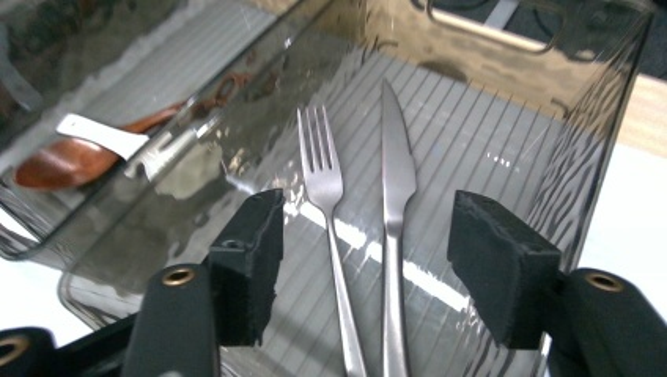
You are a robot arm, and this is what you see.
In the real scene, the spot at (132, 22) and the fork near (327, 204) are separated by 221 millimeters, point to point.
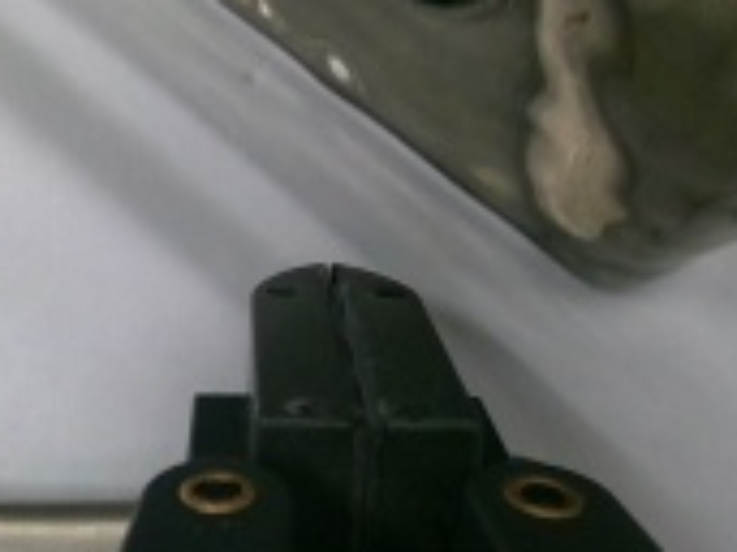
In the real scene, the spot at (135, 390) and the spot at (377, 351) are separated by 38 millimeters, point to point.
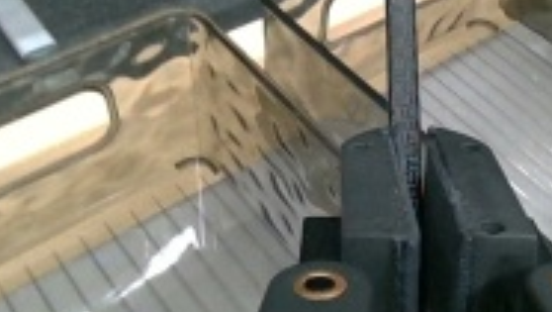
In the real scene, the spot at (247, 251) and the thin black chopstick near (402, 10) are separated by 151 millimeters, point to point.
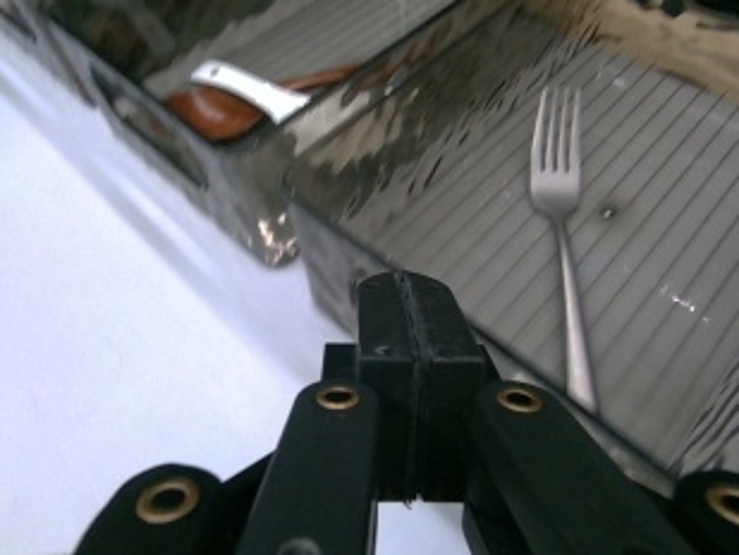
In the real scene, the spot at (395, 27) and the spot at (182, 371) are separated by 254 millimeters, point to point.
